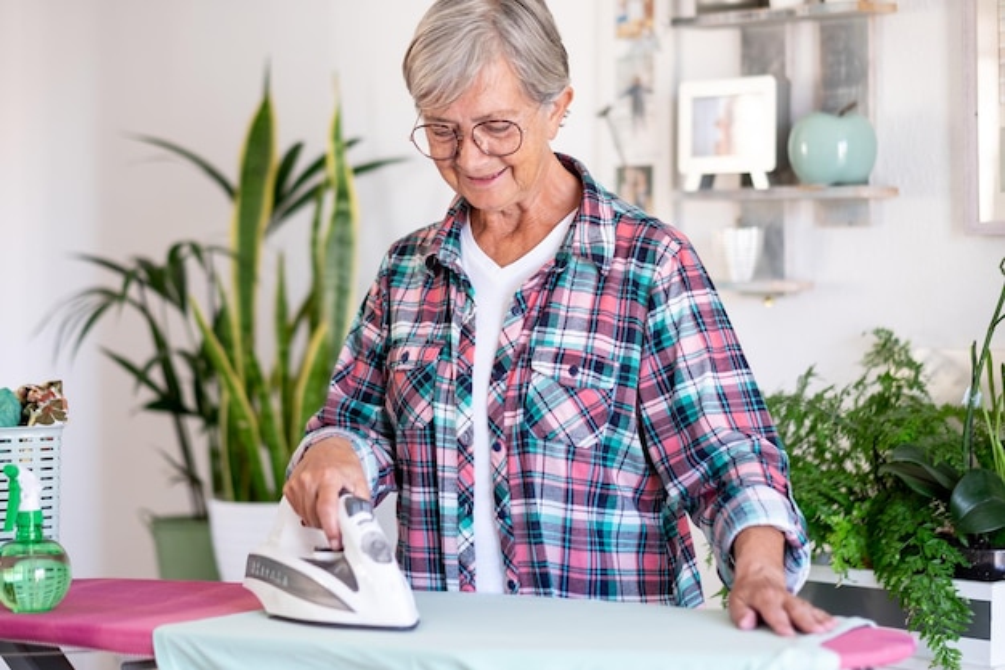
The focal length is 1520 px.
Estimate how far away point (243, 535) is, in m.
3.660
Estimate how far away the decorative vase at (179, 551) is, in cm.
389.1
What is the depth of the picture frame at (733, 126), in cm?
327.7
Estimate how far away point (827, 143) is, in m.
3.086
